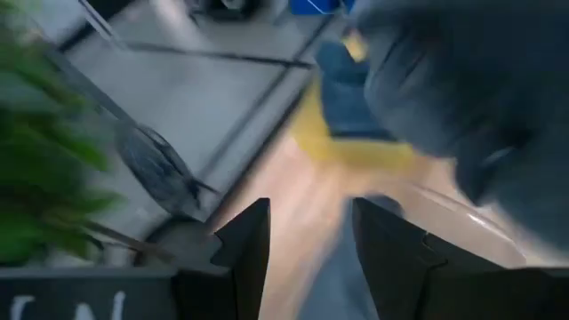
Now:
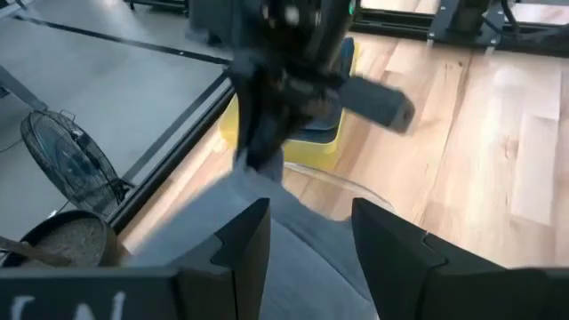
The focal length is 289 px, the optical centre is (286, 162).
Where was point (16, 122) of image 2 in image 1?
[111, 133]
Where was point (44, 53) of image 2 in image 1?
[126, 72]
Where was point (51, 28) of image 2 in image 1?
[132, 52]
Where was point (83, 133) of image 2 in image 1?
[164, 142]
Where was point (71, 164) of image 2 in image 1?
[154, 167]
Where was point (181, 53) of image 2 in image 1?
[241, 58]
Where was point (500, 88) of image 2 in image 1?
out of view
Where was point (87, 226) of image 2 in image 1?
[186, 227]
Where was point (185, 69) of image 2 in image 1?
[245, 73]
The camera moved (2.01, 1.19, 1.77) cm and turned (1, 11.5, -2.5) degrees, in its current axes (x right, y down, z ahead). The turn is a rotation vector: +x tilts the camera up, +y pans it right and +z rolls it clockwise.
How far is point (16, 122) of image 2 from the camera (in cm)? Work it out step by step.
Match in image 1: (111, 133)
Lens distortion: small
Without the rotation = (111, 133) rotated by (-1, -11.5, 2.5) degrees = (22, 124)
Parallax in x = 22 - 16 = 6 px, too small to triangulate
Depth: about 197.2 cm
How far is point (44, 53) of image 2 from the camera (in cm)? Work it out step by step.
Match in image 1: (126, 72)
Lens distortion: small
Without the rotation = (126, 72) rotated by (-1, -11.5, 2.5) degrees = (46, 55)
Parallax in x = 46 - 44 = 2 px, too small to triangulate
Depth: about 275.7 cm
